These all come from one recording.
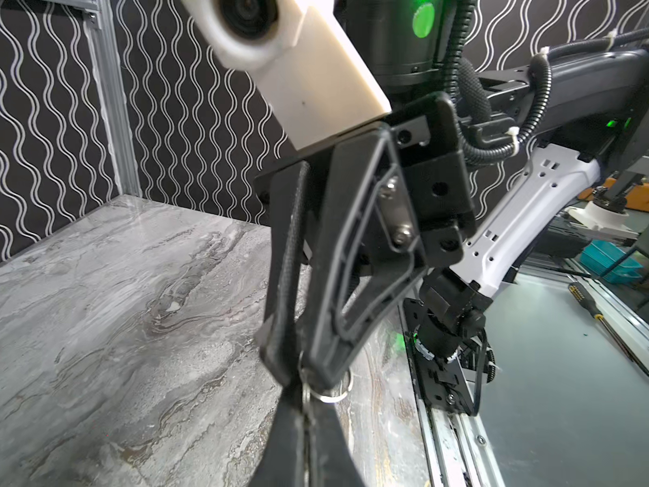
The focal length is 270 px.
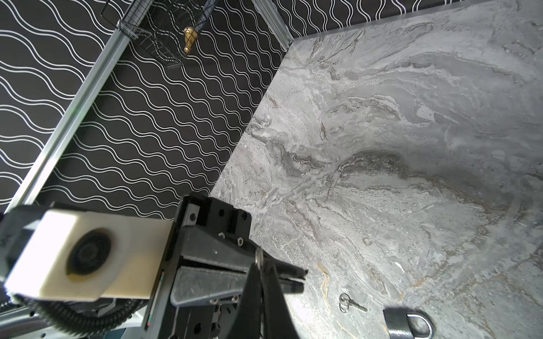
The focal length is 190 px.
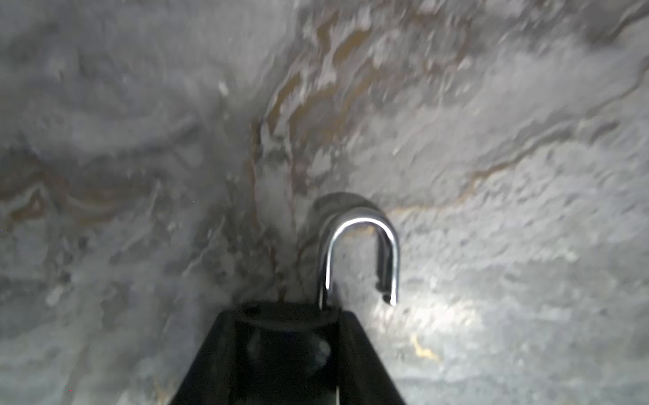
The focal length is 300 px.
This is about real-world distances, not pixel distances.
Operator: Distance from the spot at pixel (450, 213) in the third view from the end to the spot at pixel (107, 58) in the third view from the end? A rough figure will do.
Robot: My estimate is 790 mm.
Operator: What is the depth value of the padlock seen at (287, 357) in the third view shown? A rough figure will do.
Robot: The depth is 89 mm.
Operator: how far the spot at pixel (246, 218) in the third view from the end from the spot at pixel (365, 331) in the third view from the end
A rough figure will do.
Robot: It's about 705 mm.
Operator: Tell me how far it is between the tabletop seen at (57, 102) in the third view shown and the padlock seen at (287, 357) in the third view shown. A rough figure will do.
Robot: The distance is about 100 mm.
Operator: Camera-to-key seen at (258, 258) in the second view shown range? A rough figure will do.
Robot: Around 94 mm.
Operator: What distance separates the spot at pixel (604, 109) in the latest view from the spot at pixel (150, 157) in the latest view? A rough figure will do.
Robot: Straight line: 144 mm.
